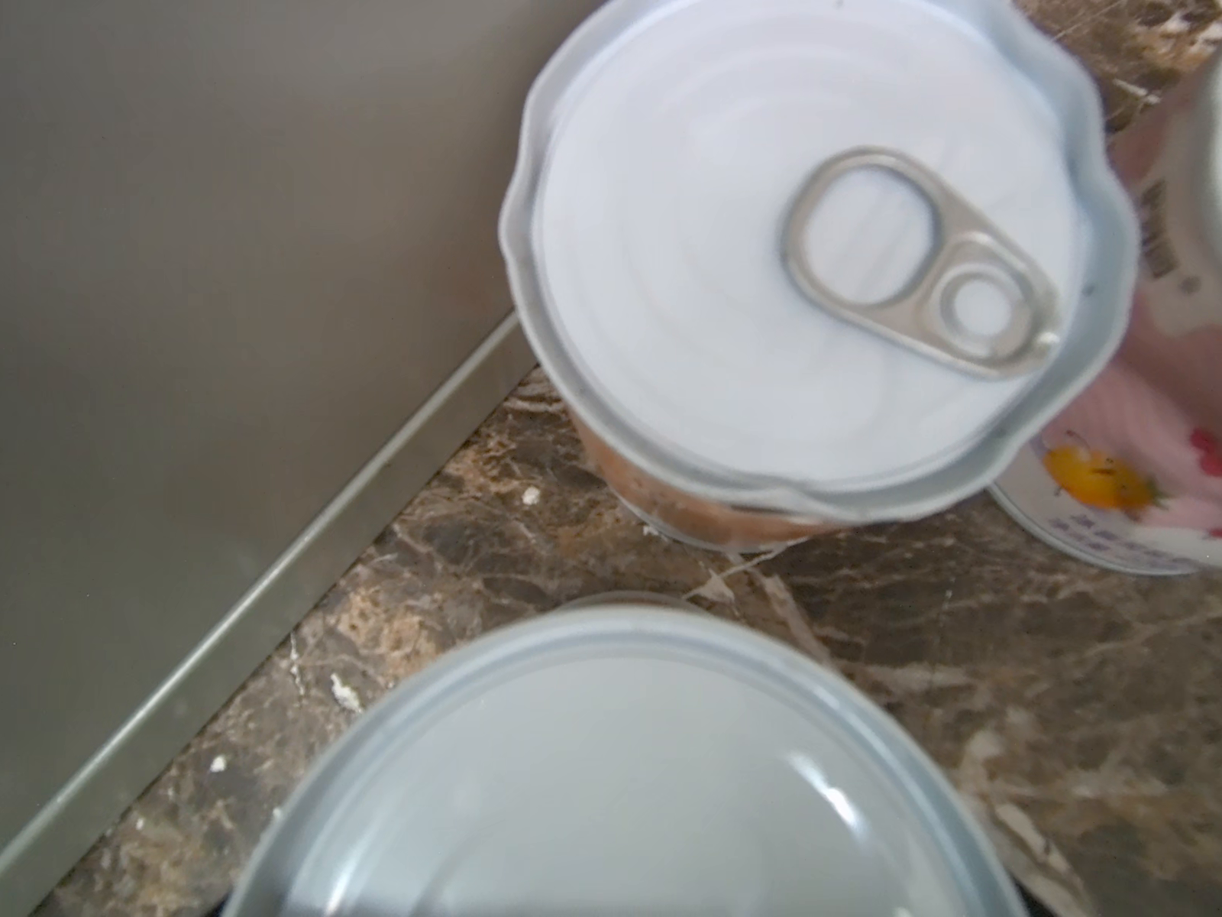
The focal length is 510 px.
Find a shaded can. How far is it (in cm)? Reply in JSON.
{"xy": [819, 224], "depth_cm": 6.3}
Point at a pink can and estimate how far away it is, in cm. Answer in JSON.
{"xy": [1195, 466], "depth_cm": 7.3}
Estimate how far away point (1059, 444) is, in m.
0.091
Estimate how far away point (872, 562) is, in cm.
11.2
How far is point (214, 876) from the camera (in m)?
0.106
